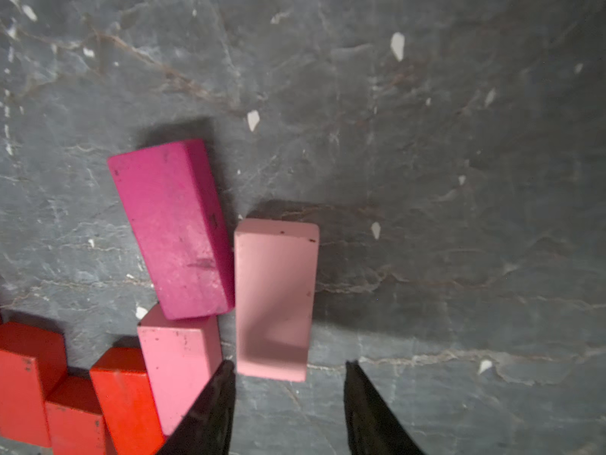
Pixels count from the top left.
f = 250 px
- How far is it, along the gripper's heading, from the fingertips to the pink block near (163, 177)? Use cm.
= 1.8
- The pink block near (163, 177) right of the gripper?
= no
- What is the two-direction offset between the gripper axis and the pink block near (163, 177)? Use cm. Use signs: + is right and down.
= (-4.3, -6.4)
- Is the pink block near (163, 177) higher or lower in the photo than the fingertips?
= higher
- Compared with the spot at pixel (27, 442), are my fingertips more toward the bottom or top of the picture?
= top
